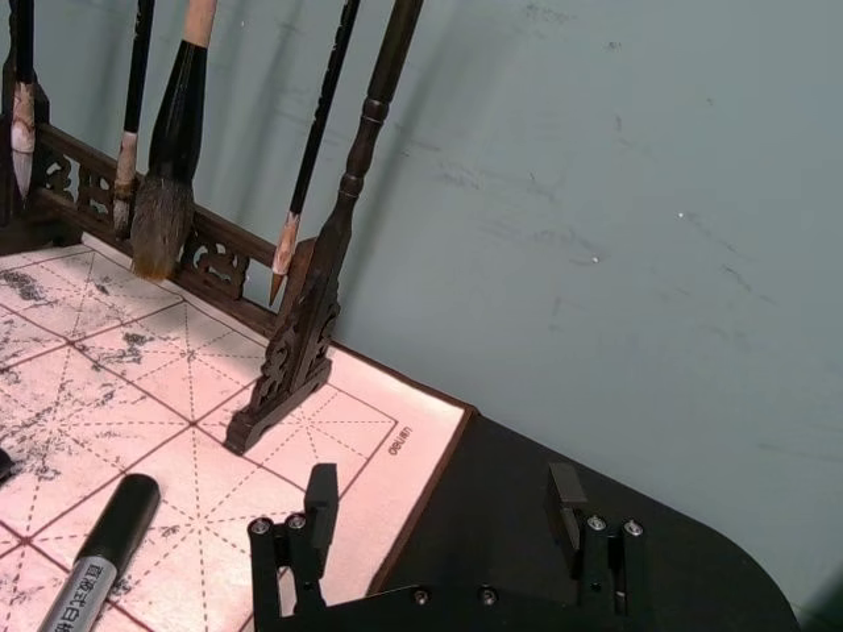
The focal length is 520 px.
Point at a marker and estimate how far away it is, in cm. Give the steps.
Location: (99, 553)
Edge pixels: (82, 547), (125, 571)
Apparent span = sqrt((125 - 82)^2 + (571 - 547)^2) = 49 px
Physical span: about 2.0 cm
Depth = focal length * physical span / apparent span = 520 * 2.0 / 49 = 21.2 cm
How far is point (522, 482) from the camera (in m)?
0.37
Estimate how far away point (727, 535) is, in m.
0.43
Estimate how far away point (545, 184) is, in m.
0.38
